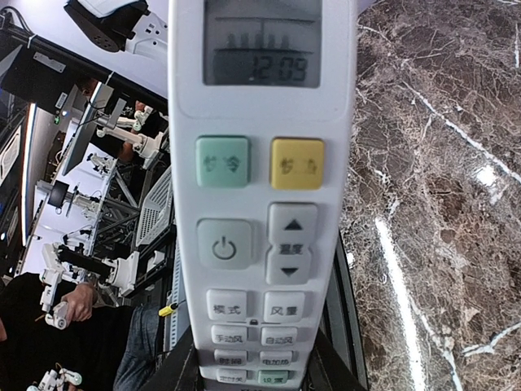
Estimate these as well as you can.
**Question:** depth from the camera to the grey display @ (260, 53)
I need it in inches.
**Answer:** 1.8 inches.

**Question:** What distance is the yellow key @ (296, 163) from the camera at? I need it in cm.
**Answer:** I'd estimate 5.2 centimeters.

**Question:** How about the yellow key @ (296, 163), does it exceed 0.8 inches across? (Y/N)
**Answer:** N

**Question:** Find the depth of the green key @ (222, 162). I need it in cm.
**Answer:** It's roughly 5.2 centimeters from the lens.

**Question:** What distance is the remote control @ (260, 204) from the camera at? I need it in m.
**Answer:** Estimated at 0.055 meters.

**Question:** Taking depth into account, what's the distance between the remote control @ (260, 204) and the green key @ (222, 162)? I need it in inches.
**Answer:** Looks like 0.4 inches.

